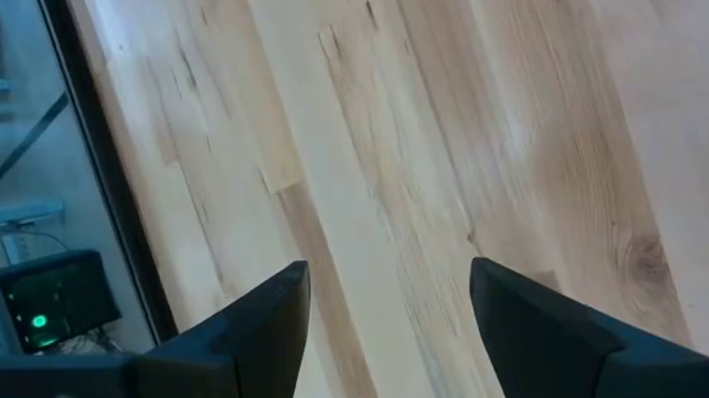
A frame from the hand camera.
Q1. Need to know the nearer one: pixel (15, 57) or pixel (224, 124).
A1. pixel (224, 124)

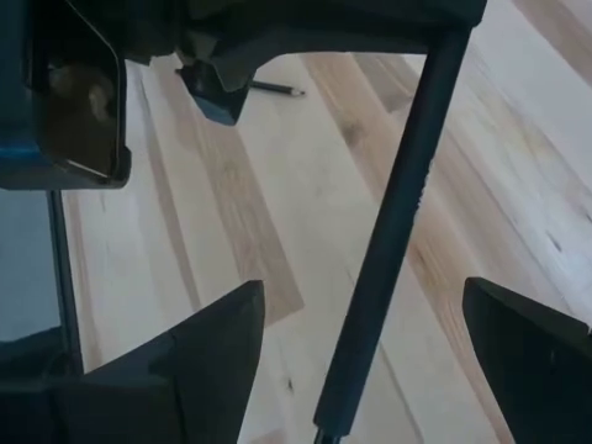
Q2. Need to know the nearer one: pixel (142, 348) or pixel (421, 105).
A2. pixel (142, 348)

